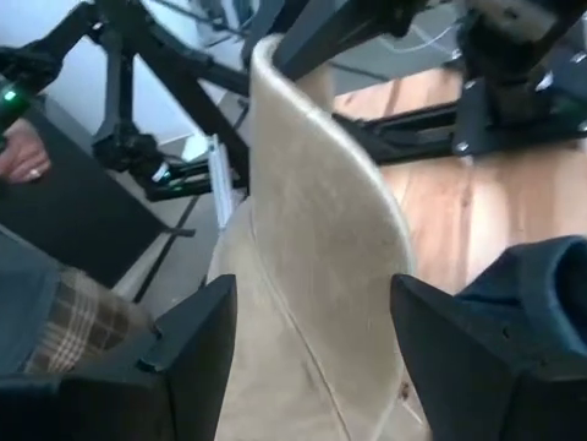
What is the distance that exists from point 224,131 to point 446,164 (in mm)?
302

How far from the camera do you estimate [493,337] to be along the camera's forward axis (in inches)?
2.72

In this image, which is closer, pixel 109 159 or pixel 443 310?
pixel 443 310

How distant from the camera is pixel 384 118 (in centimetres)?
53.4

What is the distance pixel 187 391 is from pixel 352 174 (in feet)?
0.26

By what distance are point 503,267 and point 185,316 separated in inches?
11.66

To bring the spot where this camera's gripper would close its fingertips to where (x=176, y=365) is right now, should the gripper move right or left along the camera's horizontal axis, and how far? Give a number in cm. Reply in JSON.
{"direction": "left", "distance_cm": 2.6}

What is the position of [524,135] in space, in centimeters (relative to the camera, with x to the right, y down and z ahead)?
(22.8, -8.4, 39.6)

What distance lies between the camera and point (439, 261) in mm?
380

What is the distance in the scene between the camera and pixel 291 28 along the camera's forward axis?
0.15 m

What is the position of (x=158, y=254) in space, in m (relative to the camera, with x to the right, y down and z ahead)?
(-0.830, 0.206, 2.401)

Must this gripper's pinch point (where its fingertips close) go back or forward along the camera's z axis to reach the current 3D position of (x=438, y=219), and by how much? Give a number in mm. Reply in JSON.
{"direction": "forward", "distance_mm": 302}

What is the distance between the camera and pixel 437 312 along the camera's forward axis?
8.1cm

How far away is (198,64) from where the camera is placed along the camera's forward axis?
479 mm

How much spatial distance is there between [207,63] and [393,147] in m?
0.25

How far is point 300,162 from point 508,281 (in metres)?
0.24

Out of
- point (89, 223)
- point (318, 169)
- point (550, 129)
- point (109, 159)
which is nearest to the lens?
point (318, 169)

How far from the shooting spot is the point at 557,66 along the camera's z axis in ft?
1.33

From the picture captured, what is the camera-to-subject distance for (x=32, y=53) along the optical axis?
0.56 metres

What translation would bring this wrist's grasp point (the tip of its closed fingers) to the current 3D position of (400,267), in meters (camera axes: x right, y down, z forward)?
(0.025, -0.004, 0.013)

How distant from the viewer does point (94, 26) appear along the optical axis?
687 mm

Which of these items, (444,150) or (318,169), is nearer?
(318,169)

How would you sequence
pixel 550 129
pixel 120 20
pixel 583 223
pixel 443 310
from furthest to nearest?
pixel 120 20, pixel 550 129, pixel 583 223, pixel 443 310

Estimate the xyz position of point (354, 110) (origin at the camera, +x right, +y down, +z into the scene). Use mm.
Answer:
(95, -173, 627)

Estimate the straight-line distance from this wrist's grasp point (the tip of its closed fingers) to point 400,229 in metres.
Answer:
0.03

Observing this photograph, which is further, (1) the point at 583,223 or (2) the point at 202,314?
(1) the point at 583,223

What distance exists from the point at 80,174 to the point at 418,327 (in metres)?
2.29
